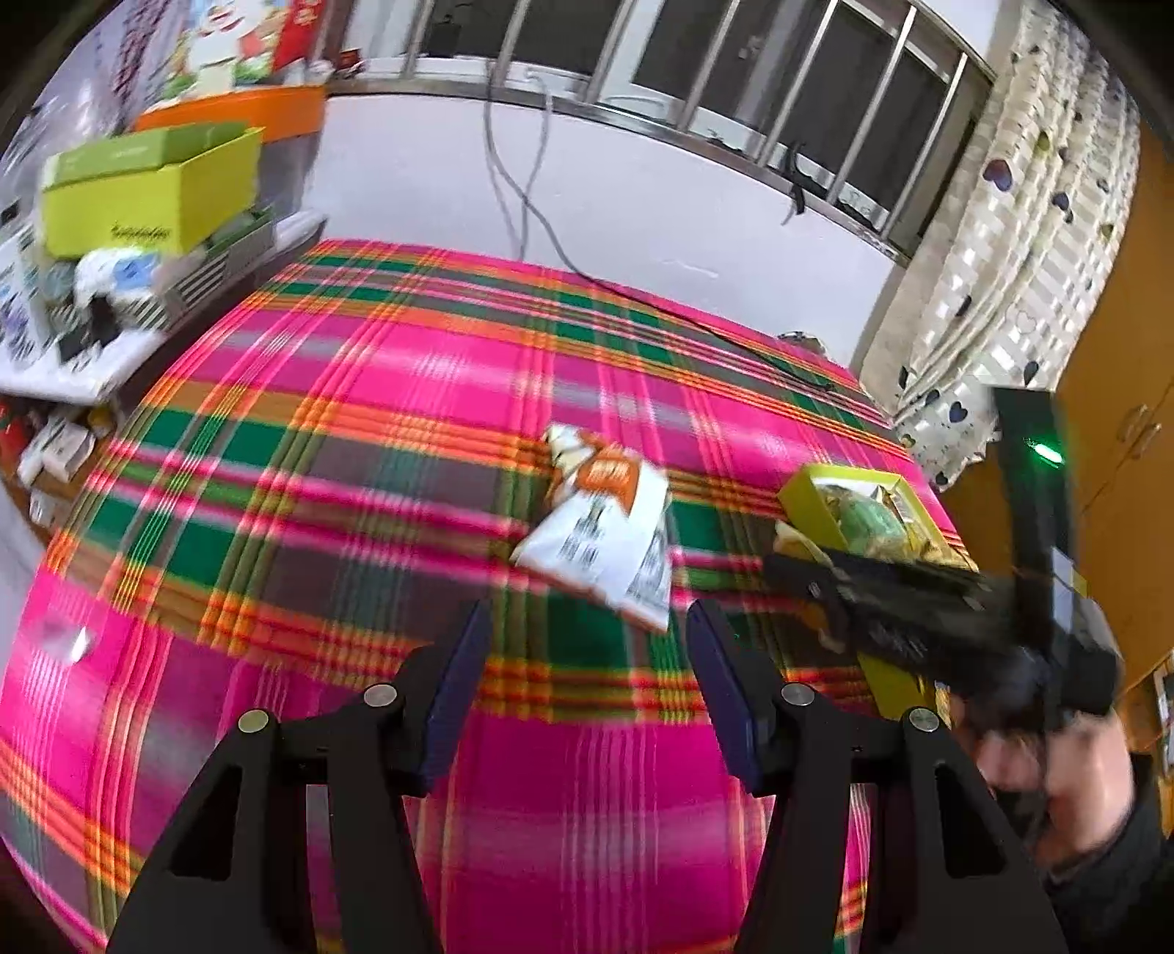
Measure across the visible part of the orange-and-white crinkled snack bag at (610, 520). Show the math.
Real size ≈ 6.7 cm
Opposite edges: (578, 592), (639, 457)
Size in the image = √((639 − 578)² + (592 − 457)²) = 148 px
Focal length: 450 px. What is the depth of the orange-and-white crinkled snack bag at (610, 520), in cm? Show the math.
Distance from the camera = focal length × real size / size in the image = 450 × 6.7 / 148 = 20.4 cm
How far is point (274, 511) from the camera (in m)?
0.187
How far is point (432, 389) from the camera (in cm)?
28.2
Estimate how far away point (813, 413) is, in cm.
43.9
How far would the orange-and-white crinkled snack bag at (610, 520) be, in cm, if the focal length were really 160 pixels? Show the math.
Distance from the camera = focal length × real size / size in the image = 160 × 6.7 / 148 = 7.2 cm
